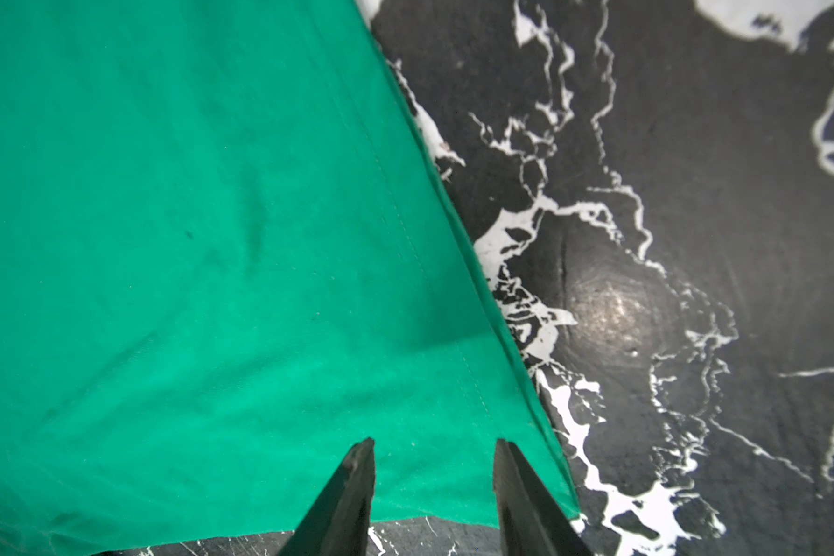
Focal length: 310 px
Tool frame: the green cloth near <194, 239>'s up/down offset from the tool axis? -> 4.3 cm up
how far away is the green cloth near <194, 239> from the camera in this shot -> 13.4 cm
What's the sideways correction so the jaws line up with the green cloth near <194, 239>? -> 10.4 cm to the left
